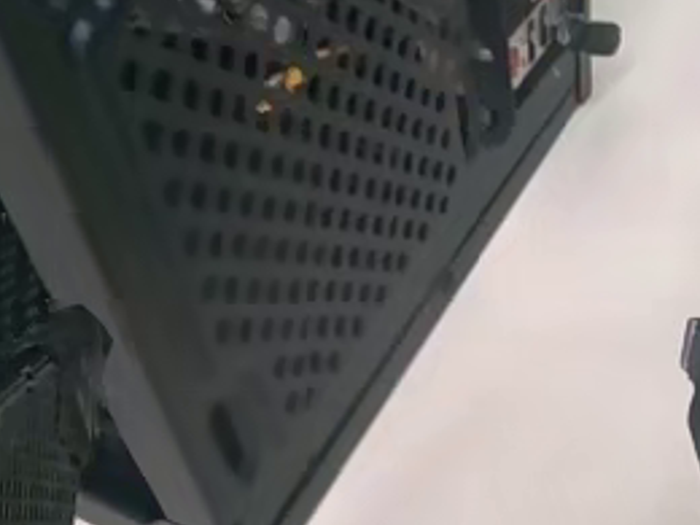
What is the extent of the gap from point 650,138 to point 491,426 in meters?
0.11

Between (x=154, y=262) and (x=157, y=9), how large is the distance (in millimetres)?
38

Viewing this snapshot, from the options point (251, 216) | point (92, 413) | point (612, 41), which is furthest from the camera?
point (612, 41)

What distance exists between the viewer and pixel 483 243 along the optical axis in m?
0.28

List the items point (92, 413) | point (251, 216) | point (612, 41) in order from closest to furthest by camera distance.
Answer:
point (92, 413) → point (251, 216) → point (612, 41)

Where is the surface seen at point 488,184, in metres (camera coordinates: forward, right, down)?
(0.279, 0.036, -0.020)

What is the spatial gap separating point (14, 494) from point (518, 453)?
0.567 feet

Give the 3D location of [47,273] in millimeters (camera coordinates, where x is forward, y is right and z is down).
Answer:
(161, -46, 2)

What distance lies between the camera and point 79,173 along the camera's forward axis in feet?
0.48

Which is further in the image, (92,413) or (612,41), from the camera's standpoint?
(612,41)

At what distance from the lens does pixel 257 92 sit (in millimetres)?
179

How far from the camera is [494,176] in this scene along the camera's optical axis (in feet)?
0.93

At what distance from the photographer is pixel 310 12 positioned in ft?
0.62

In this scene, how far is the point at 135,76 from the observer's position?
151 millimetres

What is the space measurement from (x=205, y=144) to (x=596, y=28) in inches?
6.80

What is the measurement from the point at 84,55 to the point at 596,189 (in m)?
0.19

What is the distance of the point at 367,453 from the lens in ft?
0.80

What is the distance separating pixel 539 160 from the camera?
304 mm

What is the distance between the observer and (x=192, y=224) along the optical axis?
0.17 metres

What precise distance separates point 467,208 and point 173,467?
11.4 centimetres

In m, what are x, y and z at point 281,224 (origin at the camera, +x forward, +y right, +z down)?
(0.195, -0.013, -0.007)
